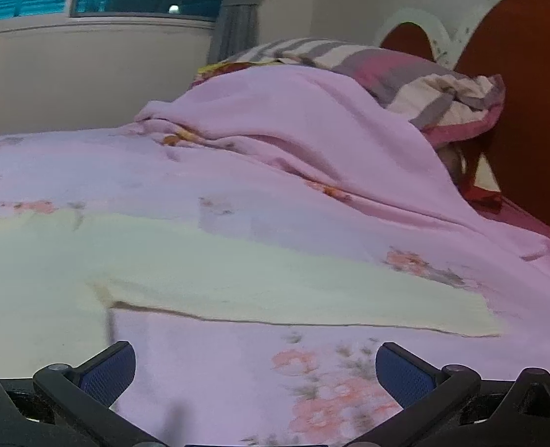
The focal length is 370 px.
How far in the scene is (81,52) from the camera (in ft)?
4.593

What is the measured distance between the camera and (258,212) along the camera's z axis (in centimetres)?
46.3

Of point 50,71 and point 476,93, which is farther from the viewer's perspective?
point 50,71

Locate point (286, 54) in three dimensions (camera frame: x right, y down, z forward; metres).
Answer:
(0.028, -0.391, 0.781)

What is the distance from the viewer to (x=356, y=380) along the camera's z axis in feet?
0.754

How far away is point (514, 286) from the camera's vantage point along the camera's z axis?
41.1cm

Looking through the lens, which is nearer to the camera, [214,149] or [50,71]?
[214,149]

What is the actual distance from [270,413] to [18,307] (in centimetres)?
20.5

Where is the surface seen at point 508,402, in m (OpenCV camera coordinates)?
(0.053, 0.038, 0.062)

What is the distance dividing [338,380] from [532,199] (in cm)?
70.0

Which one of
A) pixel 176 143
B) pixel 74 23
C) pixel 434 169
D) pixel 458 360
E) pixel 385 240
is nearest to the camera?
pixel 458 360

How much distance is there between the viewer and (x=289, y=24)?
170.7cm

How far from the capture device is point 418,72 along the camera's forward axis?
635 millimetres

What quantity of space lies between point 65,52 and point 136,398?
1.742 meters

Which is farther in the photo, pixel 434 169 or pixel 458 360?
pixel 434 169

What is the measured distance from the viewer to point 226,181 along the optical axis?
1.746 feet

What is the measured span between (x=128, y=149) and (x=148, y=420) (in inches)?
24.98

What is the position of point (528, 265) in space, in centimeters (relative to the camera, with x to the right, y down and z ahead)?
(39.5, 5.6, 46.5)

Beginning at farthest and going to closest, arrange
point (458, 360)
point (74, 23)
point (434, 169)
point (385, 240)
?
point (74, 23)
point (434, 169)
point (385, 240)
point (458, 360)

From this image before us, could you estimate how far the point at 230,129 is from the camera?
62.0 cm

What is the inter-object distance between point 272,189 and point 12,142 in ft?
2.387

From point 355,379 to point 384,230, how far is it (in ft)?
0.993

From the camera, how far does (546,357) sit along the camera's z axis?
0.910ft
